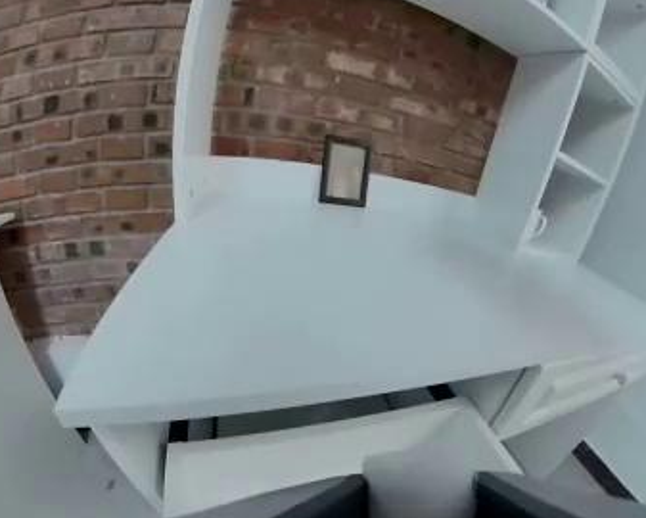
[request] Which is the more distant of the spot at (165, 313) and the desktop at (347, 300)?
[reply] desktop at (347, 300)
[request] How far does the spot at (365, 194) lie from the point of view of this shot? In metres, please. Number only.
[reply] 0.697
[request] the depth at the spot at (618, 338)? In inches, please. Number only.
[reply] 10.4
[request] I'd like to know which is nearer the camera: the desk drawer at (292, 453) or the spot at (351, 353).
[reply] spot at (351, 353)
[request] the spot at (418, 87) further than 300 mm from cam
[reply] yes
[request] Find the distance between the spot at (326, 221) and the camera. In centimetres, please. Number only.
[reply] 54.4
